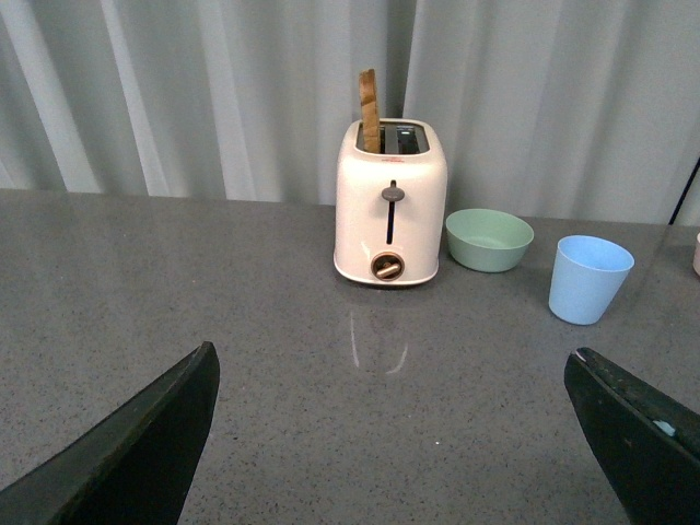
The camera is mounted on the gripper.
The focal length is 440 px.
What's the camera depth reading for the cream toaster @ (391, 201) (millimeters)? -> Approximately 474 mm
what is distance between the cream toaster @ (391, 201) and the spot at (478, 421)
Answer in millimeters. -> Approximately 237 mm
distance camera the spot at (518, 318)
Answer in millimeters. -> Approximately 512 mm
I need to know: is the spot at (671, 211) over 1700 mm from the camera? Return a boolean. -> False
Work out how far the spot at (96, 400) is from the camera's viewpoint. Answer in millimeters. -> Approximately 399 mm
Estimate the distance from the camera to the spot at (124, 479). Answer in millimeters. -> Approximately 66 mm
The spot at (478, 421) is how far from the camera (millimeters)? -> Approximately 384 mm
